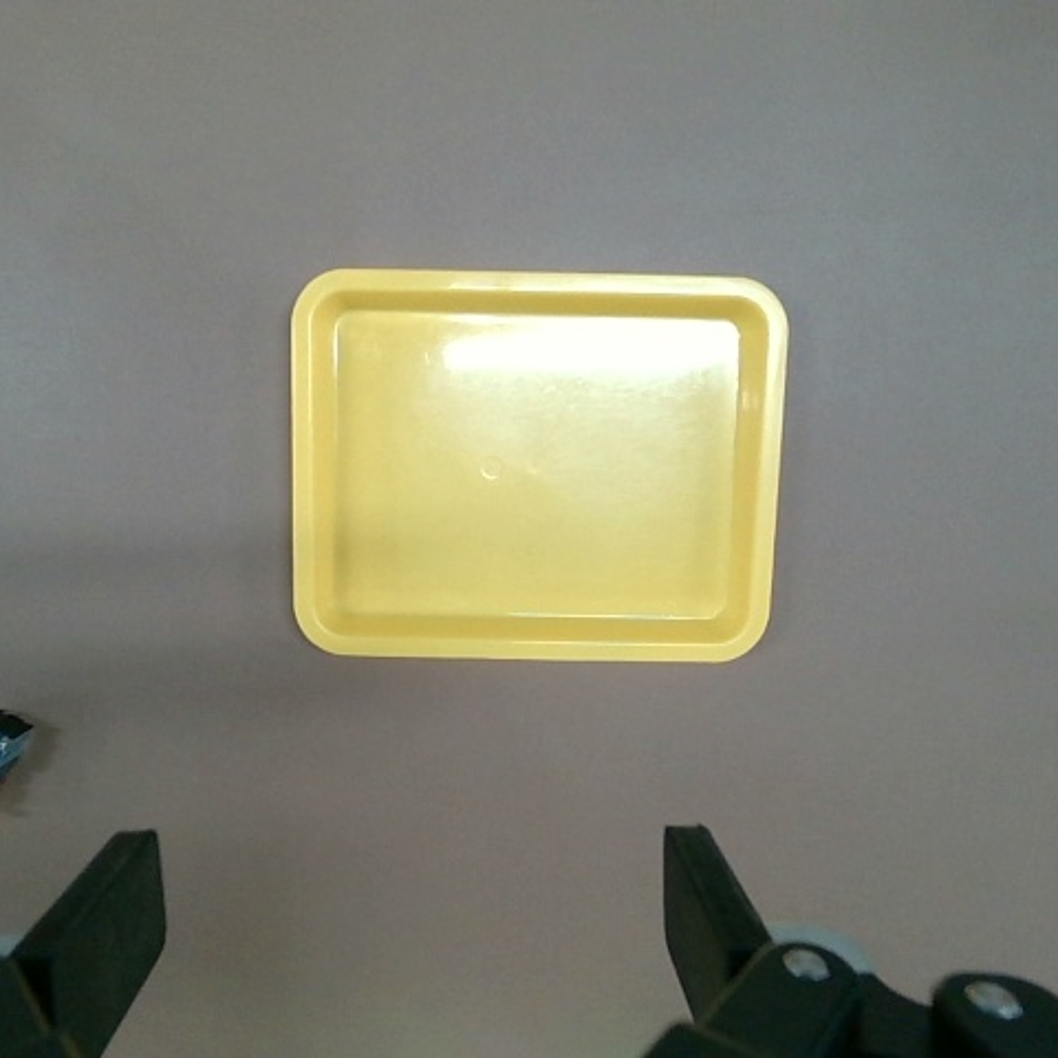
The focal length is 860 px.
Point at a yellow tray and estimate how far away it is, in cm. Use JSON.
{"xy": [536, 457], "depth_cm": 60.8}
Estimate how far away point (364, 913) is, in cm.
65.8
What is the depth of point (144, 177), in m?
0.59
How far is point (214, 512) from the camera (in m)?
0.62
